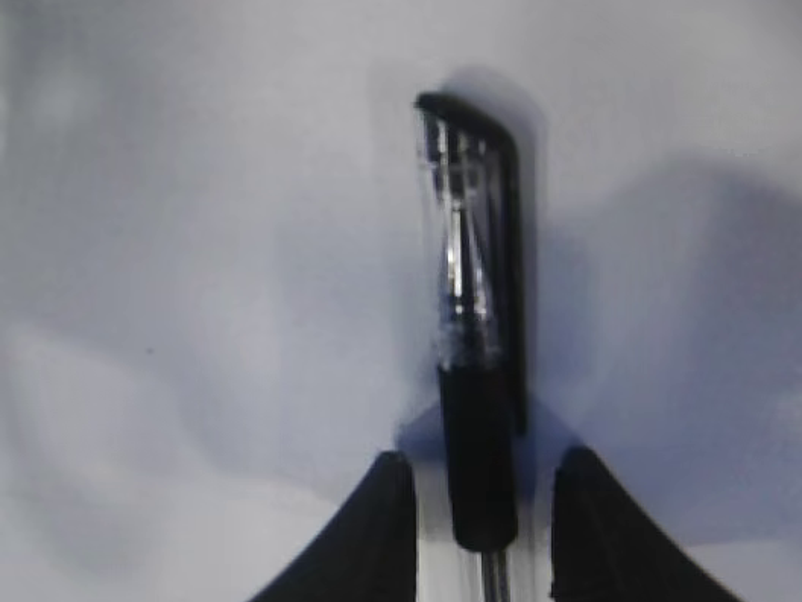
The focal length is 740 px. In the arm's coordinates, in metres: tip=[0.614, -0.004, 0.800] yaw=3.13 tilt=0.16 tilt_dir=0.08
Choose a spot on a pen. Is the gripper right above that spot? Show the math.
Pen: at (474, 421)
Spot straight below the gripper: (481, 473)
Gap right in the image ≈ 0.000 m
Gap up in the image ≈ 0.015 m
Image right, in the arm's axes = (cos(yaw), sin(yaw)) = (cos(3.13), sin(3.13)) = (-1.000, 0.012)
Image up, in the arm's axes = (-sin(yaw), cos(yaw)) = (-0.012, -1.000)
Move = gap right × image right + gap up × image up = 0.000 × (-1.000, 0.012) + 0.015 × (-0.012, -1.000) = (0.000, -0.015) m
New position = tip + move = (0.614, -0.004) + (0.000, -0.015) = (0.614, -0.019) m
Distance to move = √(0.000² + (-0.015)²) = 0.015 m
Lined up (within 0.02 m)? 0.015 < 0.02, so yes
